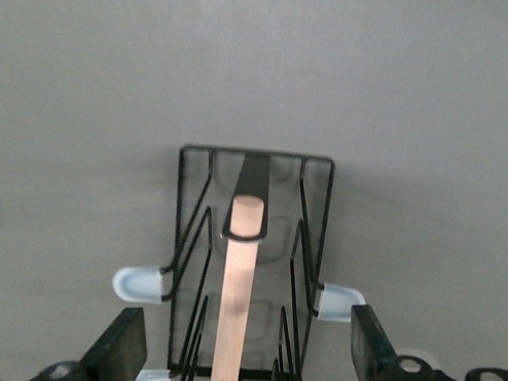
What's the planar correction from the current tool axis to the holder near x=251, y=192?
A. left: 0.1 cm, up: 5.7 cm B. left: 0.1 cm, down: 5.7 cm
A.
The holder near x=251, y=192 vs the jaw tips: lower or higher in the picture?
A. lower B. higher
B.
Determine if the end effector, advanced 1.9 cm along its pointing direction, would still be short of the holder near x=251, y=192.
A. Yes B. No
A.
